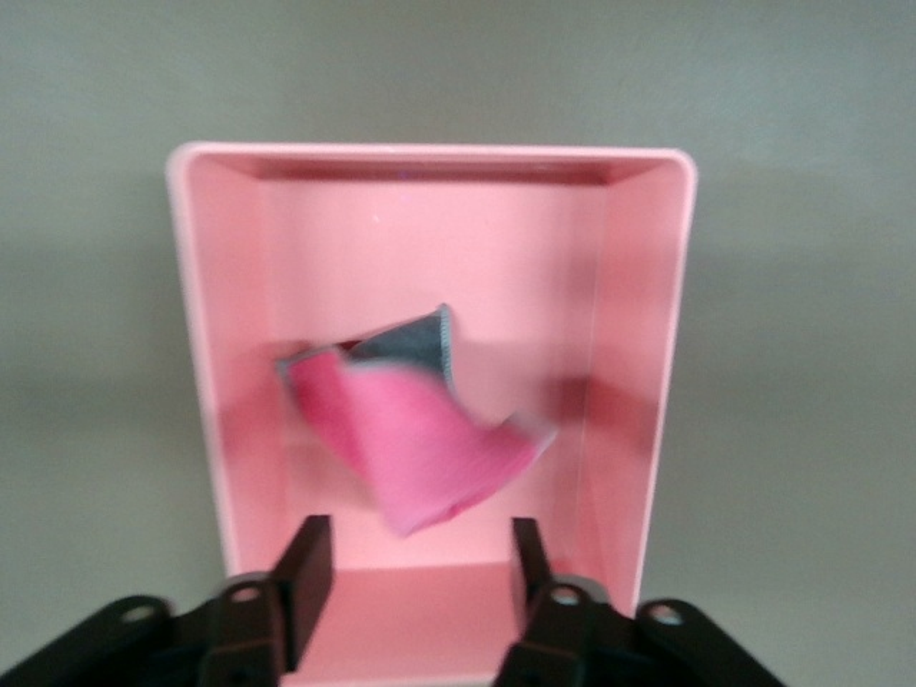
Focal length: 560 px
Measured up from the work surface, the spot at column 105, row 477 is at 0.0 cm.
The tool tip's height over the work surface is 22.7 cm.
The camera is 36.5 cm above the work surface.
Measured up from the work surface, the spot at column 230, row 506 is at 9.4 cm.
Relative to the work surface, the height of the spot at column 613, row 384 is 3.8 cm.
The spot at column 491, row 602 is 4.1 cm above the work surface.
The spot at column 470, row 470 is 7.8 cm above the work surface.
